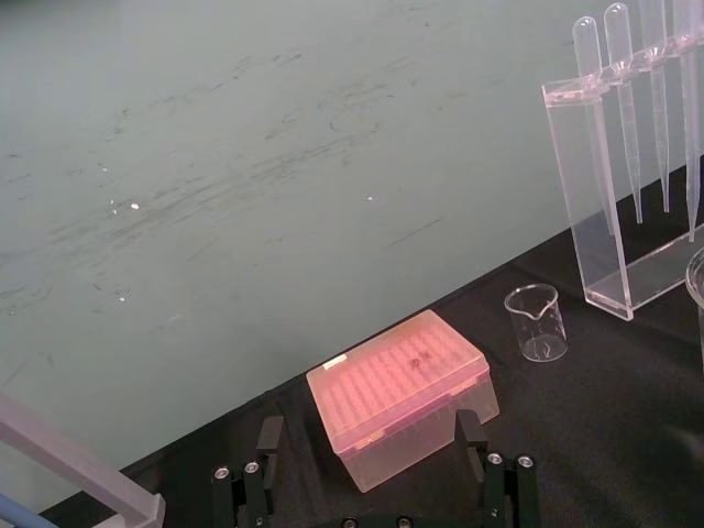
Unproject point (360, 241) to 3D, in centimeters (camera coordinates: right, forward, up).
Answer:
(0.7, 68.0, 3.5)

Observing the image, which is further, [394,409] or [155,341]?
[155,341]

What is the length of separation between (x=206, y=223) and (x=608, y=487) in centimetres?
53.3

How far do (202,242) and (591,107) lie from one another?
495 mm

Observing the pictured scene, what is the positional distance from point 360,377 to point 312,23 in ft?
1.543

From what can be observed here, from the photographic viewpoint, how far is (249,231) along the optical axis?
2.040 feet

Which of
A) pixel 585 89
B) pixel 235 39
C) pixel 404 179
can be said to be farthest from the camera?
pixel 404 179

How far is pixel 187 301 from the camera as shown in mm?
626

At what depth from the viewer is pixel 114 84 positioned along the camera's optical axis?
1.716 feet

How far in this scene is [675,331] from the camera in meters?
0.298

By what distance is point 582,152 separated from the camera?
0.302 m

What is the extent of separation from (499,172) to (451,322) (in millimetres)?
381

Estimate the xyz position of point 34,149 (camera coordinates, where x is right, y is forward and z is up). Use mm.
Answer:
(-384, 517, 138)

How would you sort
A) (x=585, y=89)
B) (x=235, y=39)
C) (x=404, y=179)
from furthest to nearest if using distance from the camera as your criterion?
1. (x=404, y=179)
2. (x=235, y=39)
3. (x=585, y=89)

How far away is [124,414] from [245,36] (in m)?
0.564

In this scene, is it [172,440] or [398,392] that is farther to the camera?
[172,440]

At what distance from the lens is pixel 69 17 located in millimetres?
493

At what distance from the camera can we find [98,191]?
55.0cm

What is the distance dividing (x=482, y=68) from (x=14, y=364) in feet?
2.586

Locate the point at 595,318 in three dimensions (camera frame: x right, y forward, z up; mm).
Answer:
(191, 346, -43)

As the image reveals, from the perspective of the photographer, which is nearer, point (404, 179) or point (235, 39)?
point (235, 39)

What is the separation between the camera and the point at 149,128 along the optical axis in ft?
1.794

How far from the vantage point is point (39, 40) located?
491 millimetres
